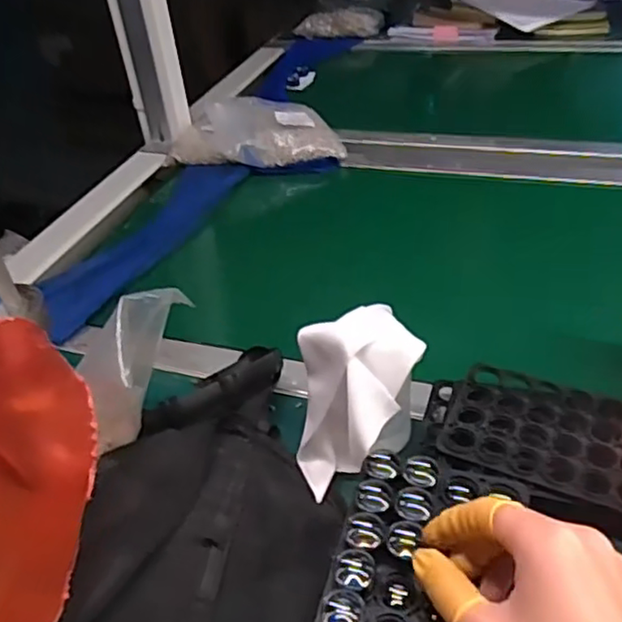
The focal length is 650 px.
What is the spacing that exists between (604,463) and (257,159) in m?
0.63

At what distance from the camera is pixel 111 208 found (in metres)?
0.93

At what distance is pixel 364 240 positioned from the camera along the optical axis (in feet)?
3.31

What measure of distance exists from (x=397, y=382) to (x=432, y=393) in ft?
0.34

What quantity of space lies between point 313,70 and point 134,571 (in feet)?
3.42

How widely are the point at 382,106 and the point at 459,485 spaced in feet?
3.84

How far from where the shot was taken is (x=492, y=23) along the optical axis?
1284 millimetres

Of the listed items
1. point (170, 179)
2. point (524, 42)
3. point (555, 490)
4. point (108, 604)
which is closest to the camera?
point (108, 604)

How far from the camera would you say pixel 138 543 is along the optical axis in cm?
43.8

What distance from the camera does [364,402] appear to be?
45.2 centimetres

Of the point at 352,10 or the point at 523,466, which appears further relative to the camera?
the point at 352,10

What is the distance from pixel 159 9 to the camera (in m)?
0.93

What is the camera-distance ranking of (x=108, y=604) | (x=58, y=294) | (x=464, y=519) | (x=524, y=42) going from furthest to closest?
(x=524, y=42) → (x=58, y=294) → (x=108, y=604) → (x=464, y=519)

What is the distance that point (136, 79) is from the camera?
3.319ft

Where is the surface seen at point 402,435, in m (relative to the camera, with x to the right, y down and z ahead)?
(0.074, 0.100, 0.526)

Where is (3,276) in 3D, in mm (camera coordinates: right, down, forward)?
(-306, -34, 645)

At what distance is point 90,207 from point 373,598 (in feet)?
2.45

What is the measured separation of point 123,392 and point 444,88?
3.865ft

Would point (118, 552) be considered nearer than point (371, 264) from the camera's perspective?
Yes

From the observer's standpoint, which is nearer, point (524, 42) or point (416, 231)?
point (416, 231)

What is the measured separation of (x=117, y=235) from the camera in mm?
865

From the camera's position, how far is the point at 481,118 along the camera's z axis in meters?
1.49

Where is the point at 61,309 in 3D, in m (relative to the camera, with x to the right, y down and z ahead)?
(-0.262, -0.001, 0.680)
